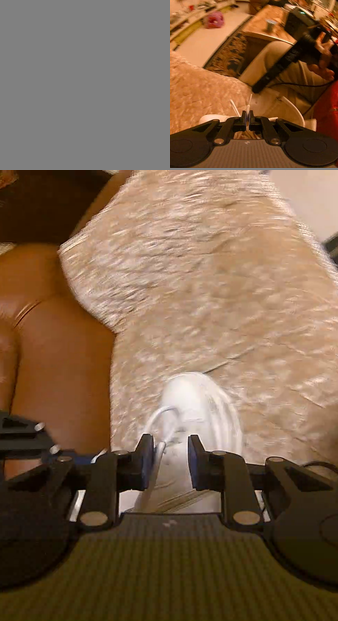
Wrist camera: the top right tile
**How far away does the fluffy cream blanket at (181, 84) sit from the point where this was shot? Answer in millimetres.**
The camera is 350 millimetres from the fluffy cream blanket at (181, 84).

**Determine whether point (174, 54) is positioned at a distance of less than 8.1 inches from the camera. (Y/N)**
N

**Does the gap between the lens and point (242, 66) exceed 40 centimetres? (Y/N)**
Y

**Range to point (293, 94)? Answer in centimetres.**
That's 30.7 centimetres.

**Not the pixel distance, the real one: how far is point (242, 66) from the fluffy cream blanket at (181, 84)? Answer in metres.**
I'd say 0.659 metres.

